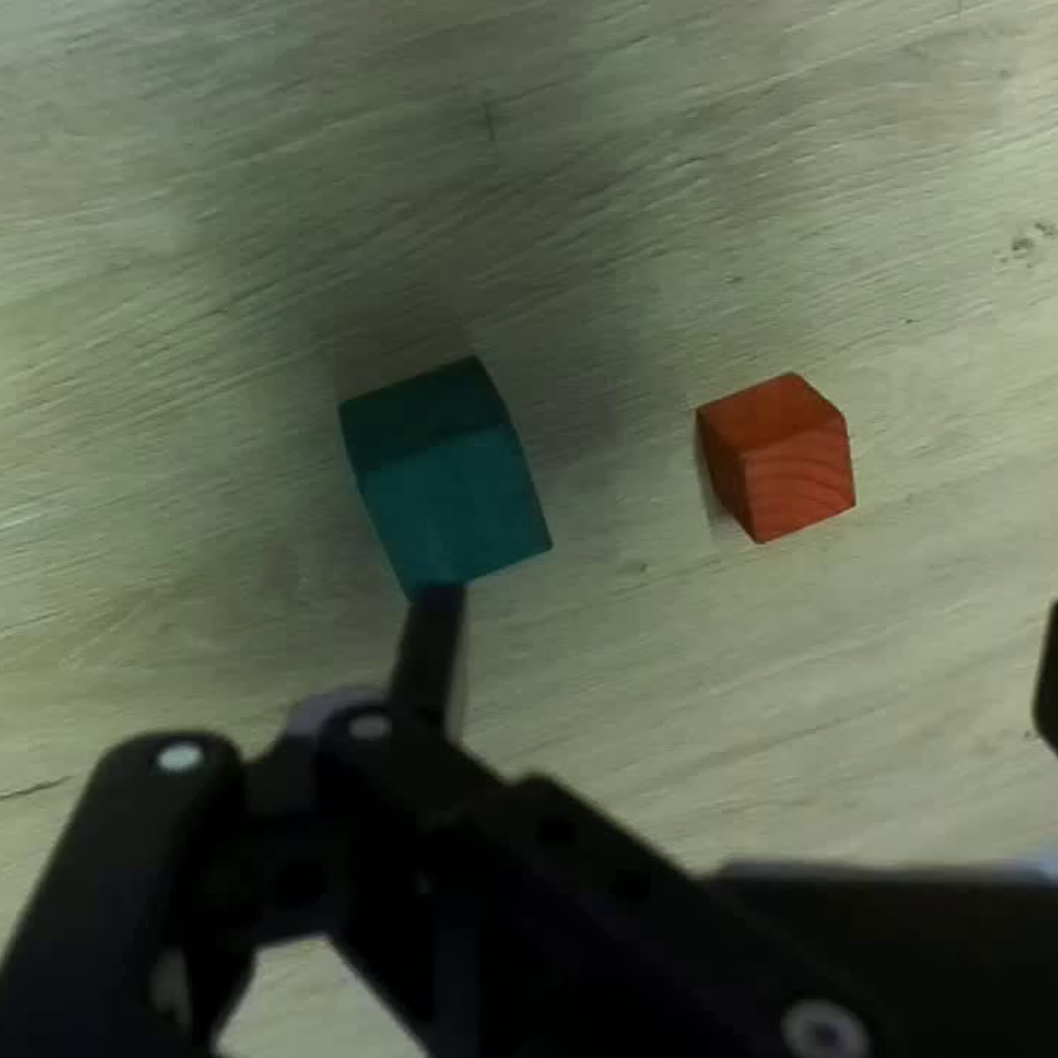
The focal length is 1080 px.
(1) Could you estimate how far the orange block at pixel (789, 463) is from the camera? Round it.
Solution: 36 centimetres.
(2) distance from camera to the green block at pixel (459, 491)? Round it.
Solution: 32 centimetres.
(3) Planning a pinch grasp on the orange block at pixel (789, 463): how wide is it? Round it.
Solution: 5 centimetres.
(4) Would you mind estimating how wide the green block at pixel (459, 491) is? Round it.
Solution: 5 centimetres.
